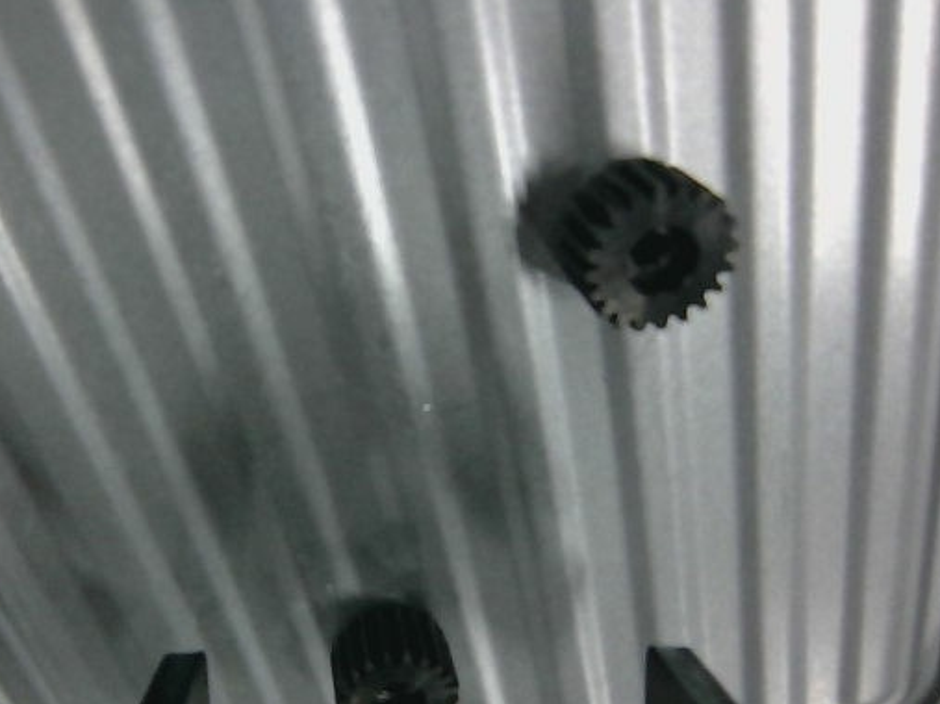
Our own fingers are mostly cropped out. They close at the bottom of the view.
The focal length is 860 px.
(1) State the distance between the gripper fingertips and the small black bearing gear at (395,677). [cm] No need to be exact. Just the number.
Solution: 2
